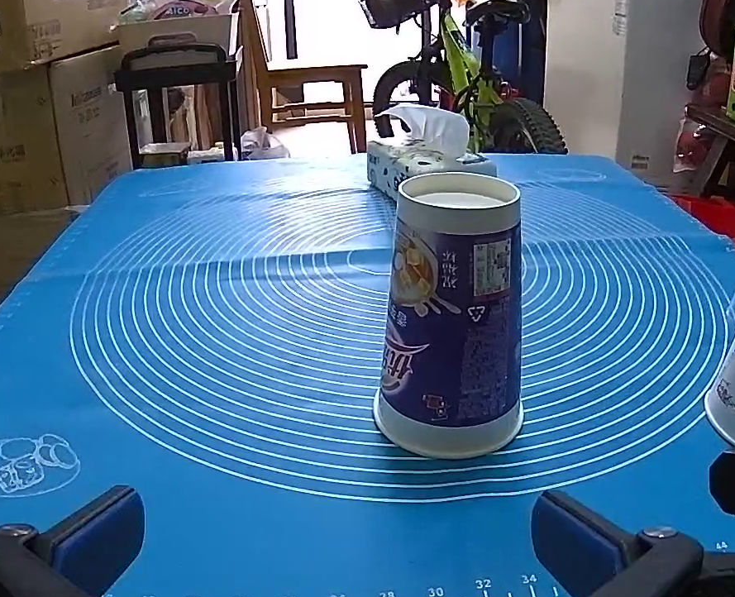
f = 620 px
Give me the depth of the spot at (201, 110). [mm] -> 1696 millimetres.
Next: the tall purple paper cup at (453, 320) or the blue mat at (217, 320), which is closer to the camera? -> I'd say the tall purple paper cup.
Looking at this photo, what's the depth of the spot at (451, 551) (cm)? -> Its depth is about 24.4 centimetres.
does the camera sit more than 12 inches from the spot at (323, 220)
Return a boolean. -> true
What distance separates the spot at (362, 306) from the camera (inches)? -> That's 17.3 inches.
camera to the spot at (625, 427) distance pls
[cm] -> It's 31.2 centimetres away.
